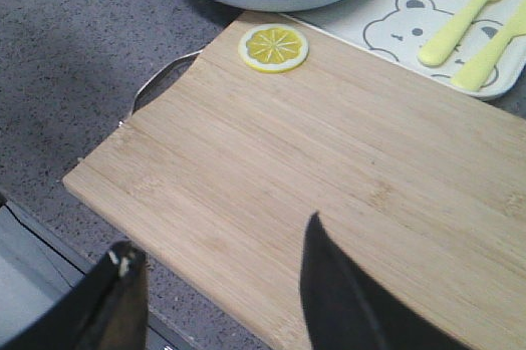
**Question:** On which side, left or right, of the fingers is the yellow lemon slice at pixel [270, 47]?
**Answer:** Going by the photo, right.

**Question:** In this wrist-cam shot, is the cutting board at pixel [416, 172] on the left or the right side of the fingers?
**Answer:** Pretty sure it's right.

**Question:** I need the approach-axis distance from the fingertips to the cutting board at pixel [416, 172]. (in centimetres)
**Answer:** Around 21.4 centimetres to go.

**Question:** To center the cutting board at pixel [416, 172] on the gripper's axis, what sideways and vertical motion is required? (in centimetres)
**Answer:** The gripper should go 13.6 centimetres right and 7.1 centimetres down.

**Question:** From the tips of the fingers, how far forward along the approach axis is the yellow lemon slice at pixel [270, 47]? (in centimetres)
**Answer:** It's 32.1 centimetres.

